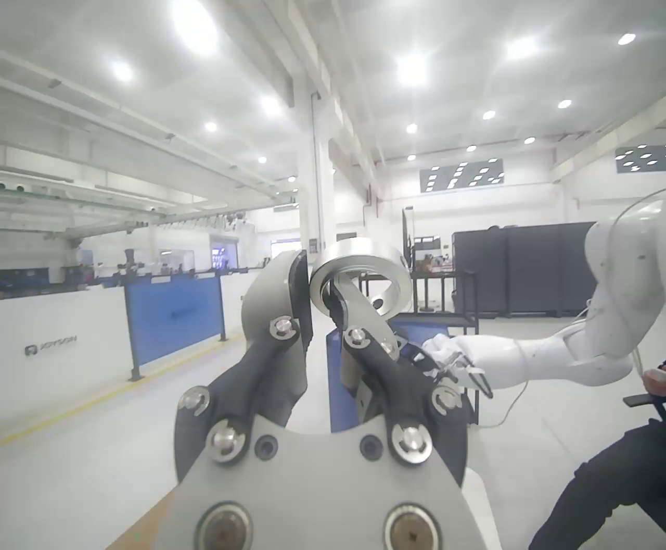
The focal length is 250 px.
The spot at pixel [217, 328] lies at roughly 398 centimeters from the camera.
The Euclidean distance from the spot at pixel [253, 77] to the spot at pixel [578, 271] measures 653 centimeters.
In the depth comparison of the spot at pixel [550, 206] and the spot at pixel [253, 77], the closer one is the spot at pixel [253, 77].
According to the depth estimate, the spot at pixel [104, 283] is 265 centimeters from the camera.
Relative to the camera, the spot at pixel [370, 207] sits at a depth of 737 centimeters.
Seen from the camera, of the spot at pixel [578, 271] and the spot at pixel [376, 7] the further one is the spot at pixel [578, 271].
